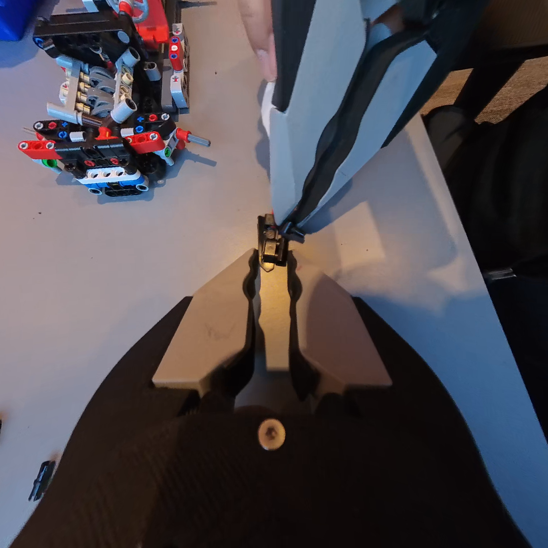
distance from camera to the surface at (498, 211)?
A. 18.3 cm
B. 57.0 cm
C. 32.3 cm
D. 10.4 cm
A.
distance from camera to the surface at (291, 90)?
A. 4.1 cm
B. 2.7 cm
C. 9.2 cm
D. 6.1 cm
C.
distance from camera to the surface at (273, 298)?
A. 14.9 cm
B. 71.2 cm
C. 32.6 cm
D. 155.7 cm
A.
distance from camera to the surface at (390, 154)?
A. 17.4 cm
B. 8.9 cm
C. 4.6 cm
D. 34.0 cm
A.
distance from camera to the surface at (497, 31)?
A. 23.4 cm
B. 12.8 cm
A.
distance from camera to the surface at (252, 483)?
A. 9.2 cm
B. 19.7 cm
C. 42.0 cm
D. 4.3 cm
D.
